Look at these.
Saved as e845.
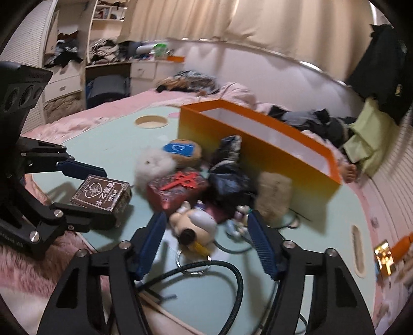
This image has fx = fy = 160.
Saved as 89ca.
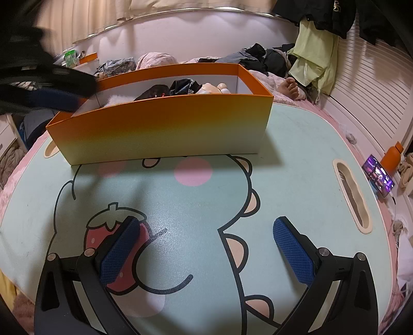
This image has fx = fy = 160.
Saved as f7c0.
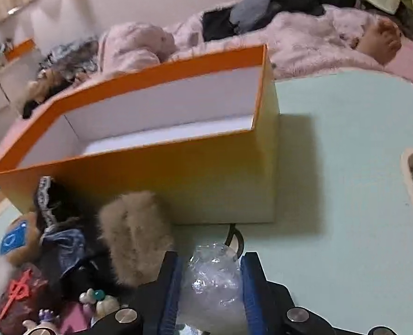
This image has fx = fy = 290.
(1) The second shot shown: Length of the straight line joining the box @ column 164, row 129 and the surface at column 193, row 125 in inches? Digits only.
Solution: 1.1
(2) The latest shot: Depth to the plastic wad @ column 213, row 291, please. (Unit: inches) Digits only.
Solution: 4.1
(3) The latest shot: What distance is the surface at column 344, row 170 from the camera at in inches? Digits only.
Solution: 6.9
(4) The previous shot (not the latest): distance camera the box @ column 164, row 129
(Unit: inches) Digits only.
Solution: 5.5
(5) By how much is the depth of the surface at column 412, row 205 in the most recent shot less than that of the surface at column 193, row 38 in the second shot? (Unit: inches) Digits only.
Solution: 31.8
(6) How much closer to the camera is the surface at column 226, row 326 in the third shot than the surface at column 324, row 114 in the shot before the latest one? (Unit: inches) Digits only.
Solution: 22.3
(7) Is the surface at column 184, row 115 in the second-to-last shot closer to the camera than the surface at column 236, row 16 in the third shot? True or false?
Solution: true
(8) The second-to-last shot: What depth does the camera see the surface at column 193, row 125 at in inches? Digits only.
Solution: 5.5
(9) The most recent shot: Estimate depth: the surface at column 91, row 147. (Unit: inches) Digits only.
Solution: 11.9
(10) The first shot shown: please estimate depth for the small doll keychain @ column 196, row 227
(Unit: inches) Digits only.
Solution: 4.7
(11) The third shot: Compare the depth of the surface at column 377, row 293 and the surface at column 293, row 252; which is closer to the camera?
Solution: surface at column 377, row 293
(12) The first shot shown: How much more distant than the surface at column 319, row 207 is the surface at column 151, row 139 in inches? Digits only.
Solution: 4.2
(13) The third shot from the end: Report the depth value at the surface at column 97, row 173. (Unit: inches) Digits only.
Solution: 5.3
